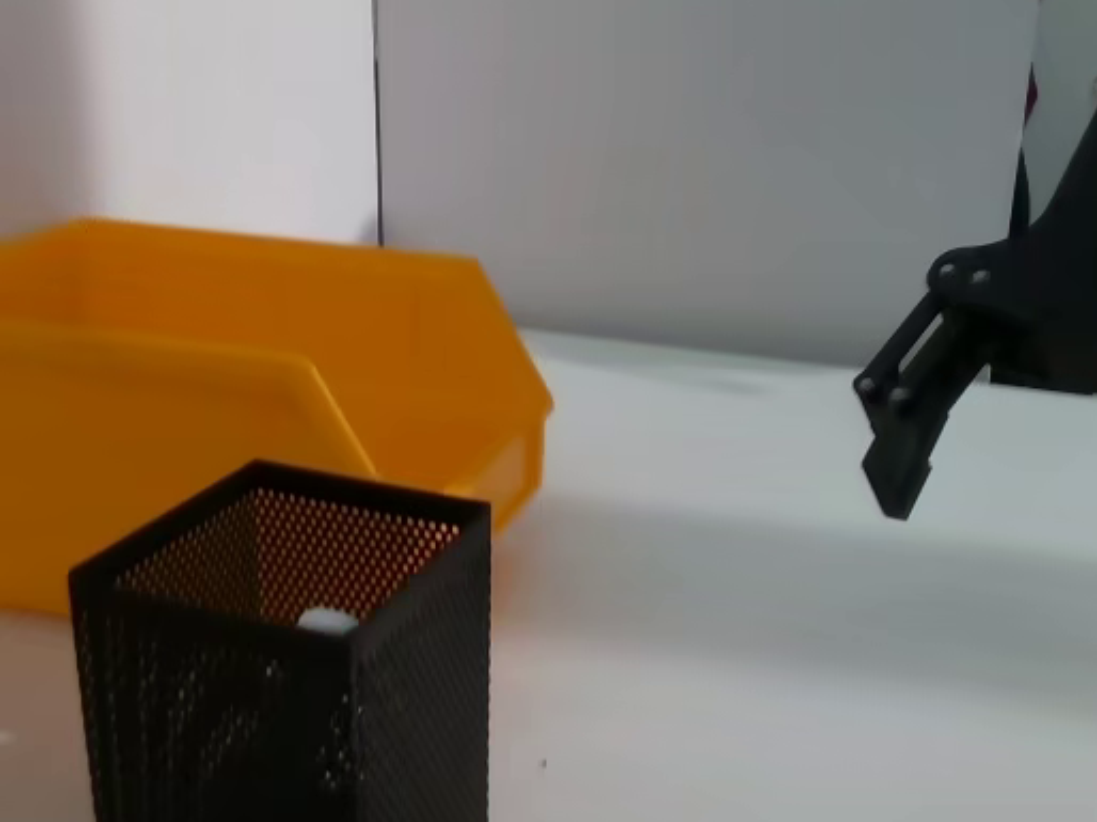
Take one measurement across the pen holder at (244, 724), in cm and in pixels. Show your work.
Physical size ≈ 9.8 cm
Opposite edges: (77, 655), (487, 655)
Size in pixels = 487 - 77 = 410 px
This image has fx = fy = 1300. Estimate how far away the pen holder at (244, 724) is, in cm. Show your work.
Distance from the camera = focal length · physical size / size in pixels = 1300 · 9.8 / 410 = 31.1 cm
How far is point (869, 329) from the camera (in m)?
0.82
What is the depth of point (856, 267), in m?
0.81
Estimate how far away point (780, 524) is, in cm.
57.8
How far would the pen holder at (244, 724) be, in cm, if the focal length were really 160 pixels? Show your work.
Distance from the camera = focal length · physical size / size in pixels = 160 · 9.8 / 410 = 3.8 cm
